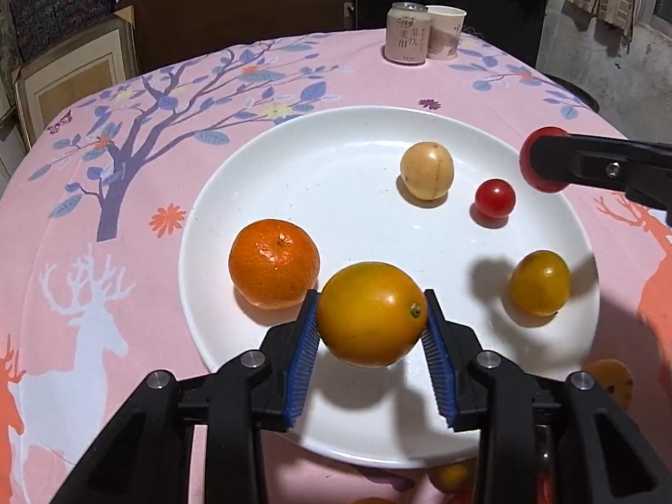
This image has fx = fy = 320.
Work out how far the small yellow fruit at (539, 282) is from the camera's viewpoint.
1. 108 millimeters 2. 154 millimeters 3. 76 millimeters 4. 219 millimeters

2

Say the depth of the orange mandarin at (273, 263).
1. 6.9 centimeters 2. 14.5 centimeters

2

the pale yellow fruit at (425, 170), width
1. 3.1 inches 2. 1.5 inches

2

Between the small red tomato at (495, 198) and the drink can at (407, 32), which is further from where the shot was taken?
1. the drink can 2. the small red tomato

1

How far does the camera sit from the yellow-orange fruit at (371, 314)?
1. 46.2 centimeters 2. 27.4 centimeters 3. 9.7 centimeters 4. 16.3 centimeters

3

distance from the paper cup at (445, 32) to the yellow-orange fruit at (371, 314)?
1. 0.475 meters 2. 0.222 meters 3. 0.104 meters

1

